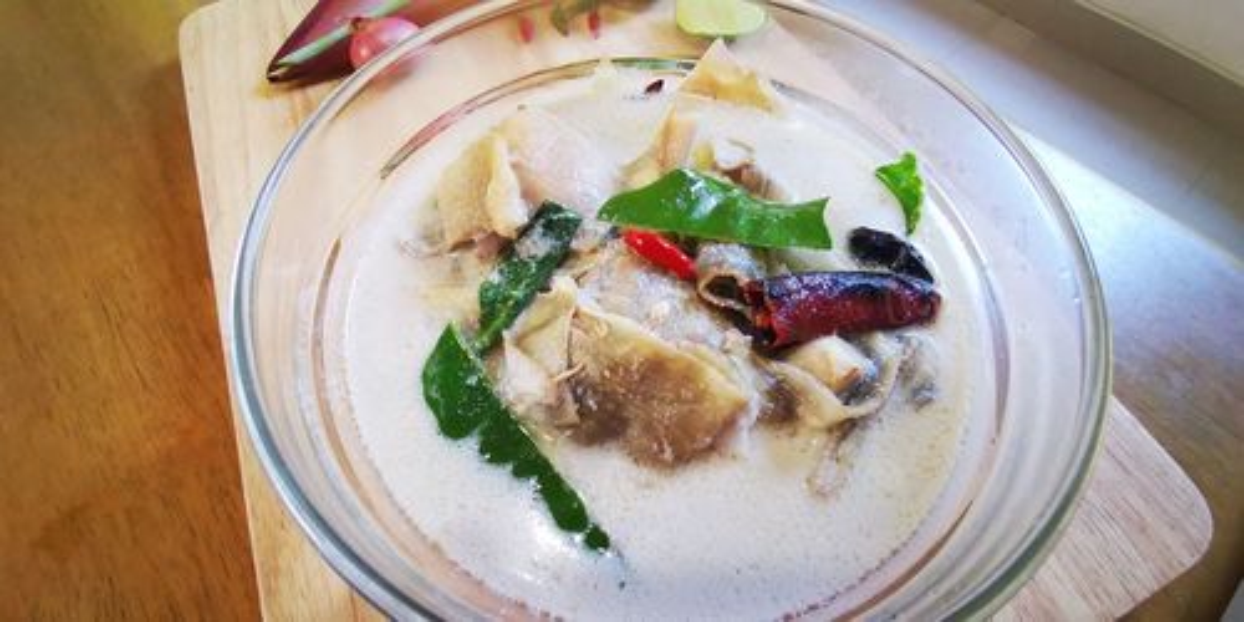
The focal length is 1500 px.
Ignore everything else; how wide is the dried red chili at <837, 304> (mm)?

Around 14 mm

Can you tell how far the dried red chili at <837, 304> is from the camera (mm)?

Around 353 mm

